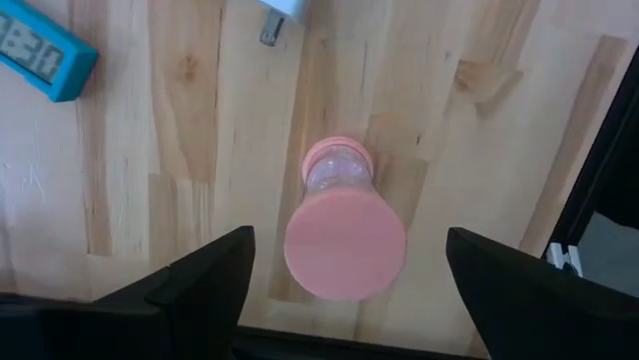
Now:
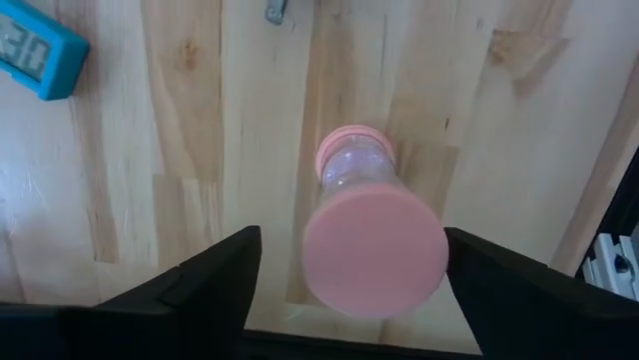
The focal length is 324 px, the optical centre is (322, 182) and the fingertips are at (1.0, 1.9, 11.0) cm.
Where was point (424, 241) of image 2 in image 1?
[387, 238]
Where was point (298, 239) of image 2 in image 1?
[281, 236]
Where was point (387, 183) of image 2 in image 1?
[362, 189]
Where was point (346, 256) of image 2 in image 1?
[319, 247]
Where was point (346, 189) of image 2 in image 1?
[326, 191]
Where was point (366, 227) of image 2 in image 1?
[336, 222]
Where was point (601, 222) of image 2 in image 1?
[552, 233]
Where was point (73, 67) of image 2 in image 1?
[82, 73]
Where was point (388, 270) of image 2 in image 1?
[352, 260]
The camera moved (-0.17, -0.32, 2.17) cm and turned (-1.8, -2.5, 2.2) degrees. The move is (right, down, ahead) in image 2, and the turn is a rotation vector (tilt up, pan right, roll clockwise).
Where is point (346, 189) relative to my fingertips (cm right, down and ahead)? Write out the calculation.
Same point in image 1: (326, 191)
Lens distortion: small
With the camera's turn undone = (326, 191) rotated by (1.8, 2.5, -2.2) degrees = (340, 180)
Disparity in y = 180 − 189 = -9 px, too small to triangulate
Depth ≈ 9.9 cm
Right of the camera = (x − centre x) × depth / focal length = (346 − 322) × 9.9 / 324 = 0.7 cm
Down from the camera = (y − centre y) × depth / focal length = (189 − 182) × 9.9 / 324 = 0.2 cm
Offset = (right, down, depth) − fingertips = (0.7, 0.2, 9.9) − (1.0, 1.9, 11.0) = (-0.3, -1.7, -1.1) cm
Between the fingers? no
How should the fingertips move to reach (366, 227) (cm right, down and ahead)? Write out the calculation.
Same point in image 1: (336, 222)
Lens distortion: small
With the camera's turn undone = (336, 222) rotated by (1.8, 2.5, -2.2) degrees = (351, 211)
Disparity in y = 211 − 227 = -16 px
Pixels from centre = 211 − 182 = 29 px
Depth = (focal length × move down − pixels from centre × move ahead) / disparity = (324 × (-0.32) − 29 × 2.17) / (-16) = (-103.68 − 62.93) / (-16) = -166.61 / (-16) = 10.4 cm
Right of the camera = (x − centre x) × depth / focal length = (366 − 322) × 10.4 / 324 = 1.4 cm
Down from the camera = (y − centre y) × depth / focal length = (227 − 182) × 10.4 / 324 = 1.4 cm
Offset = (right, down, depth) − fingertips = (1.4, 1.4, 10.4) − (1.0, 1.9, 11.0) = (0.4, -0.5, -0.6) cm
Between the fingers? yes
